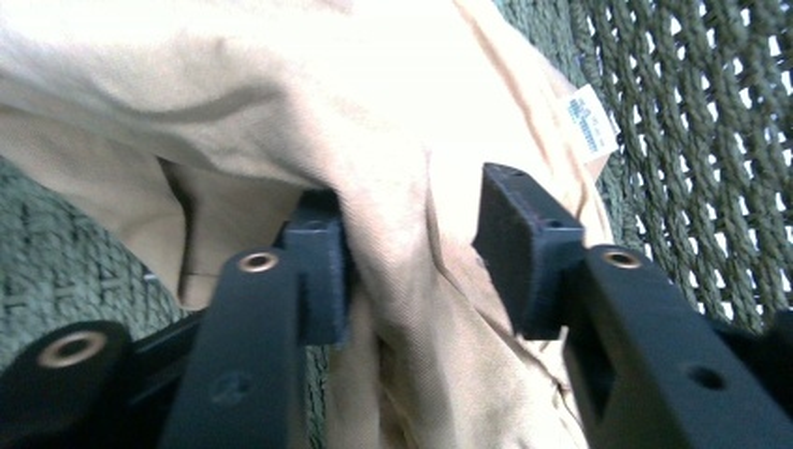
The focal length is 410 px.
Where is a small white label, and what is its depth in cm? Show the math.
Pixel: (588, 118)
Opposite edges: (577, 90), (607, 154)
Apparent span = sqrt((607 - 577)^2 + (154 - 90)^2) = 71 px
True span: about 3.2 cm
Depth = focal length * true span / apparent span = 410 * 3.2 / 71 = 18.5 cm
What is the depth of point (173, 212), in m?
0.127
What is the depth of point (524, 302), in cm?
8.4
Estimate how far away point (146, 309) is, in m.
0.131
